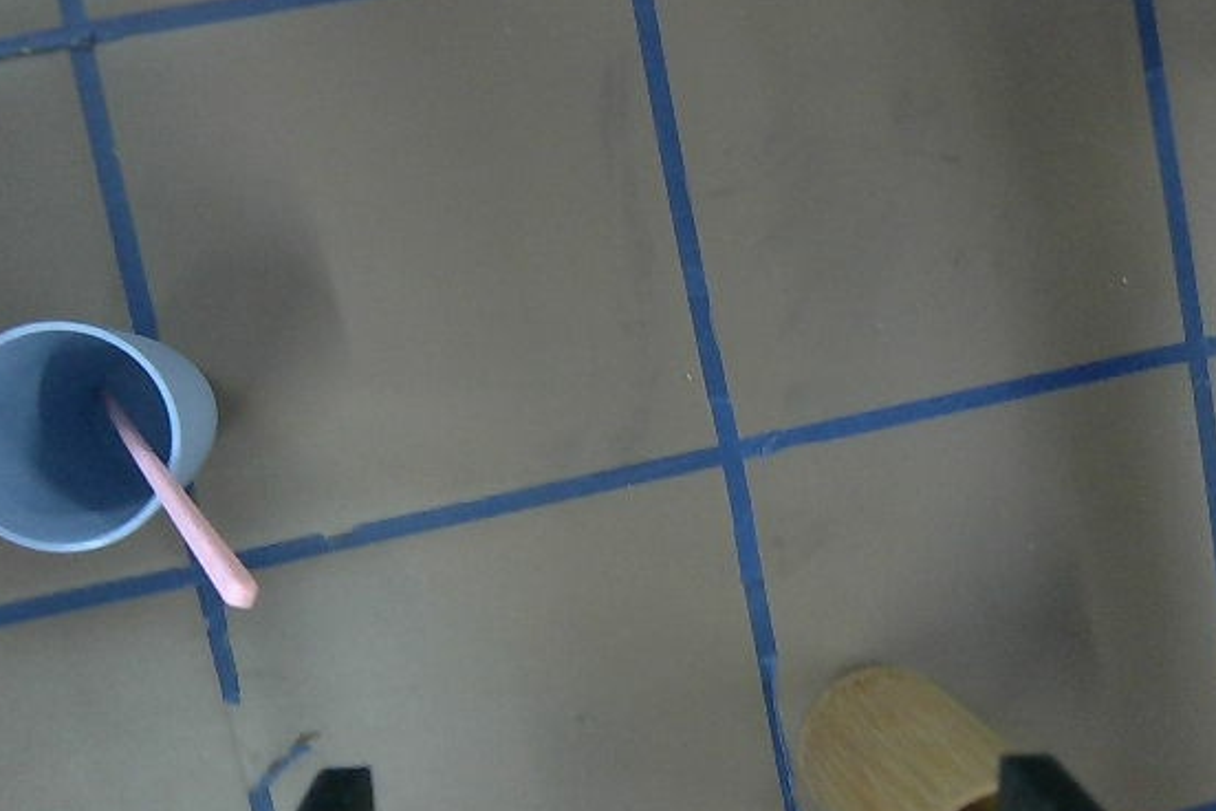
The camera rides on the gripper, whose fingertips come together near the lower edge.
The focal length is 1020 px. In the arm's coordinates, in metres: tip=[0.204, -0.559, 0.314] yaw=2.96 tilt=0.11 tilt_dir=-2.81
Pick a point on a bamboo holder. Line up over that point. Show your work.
Bamboo holder: pixel (899, 763)
Going straight down, the gripper lands at: (568, 511)
Gap right in the image ≈ 0.126 m
Gap up in the image ≈ -0.092 m
Image right, in the arm's axes = (cos(yaw), sin(yaw)) = (cos(2.96), sin(2.96)) = (-0.984, 0.181)
Image up, in the arm's axes = (-sin(yaw), cos(yaw)) = (-0.181, -0.984)
Move = gap right × image right + gap up × image up = 0.126 × (-0.984, 0.181) + (-0.092) × (-0.181, -0.984) = (-0.107, 0.113) m
Goal = tip + move = (0.204, -0.559) + (-0.107, 0.113) = (0.097, -0.446) m
Distance to move = √((-0.107)² + 0.113²) = 0.156 m
Lined up before the move (within 0.02 m)? 0.156 ≥ 0.02, so no
